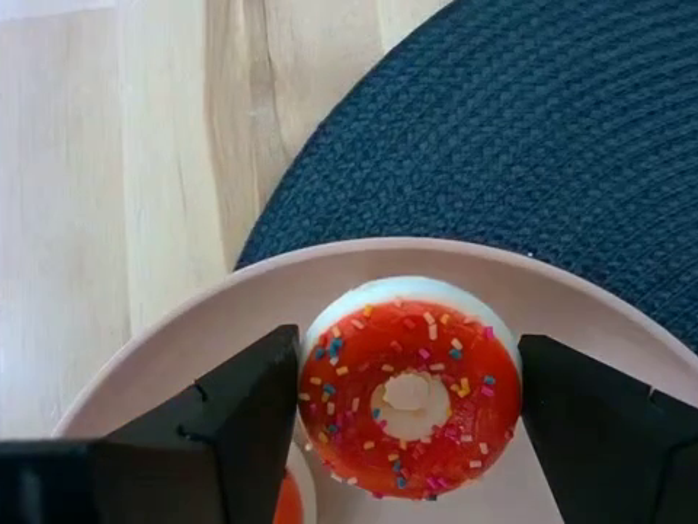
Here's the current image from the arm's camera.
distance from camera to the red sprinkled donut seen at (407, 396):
3.3 inches
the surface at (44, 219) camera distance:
6.0 inches
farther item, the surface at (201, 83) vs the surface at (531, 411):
the surface at (201, 83)
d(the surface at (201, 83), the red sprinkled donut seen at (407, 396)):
4.8 inches
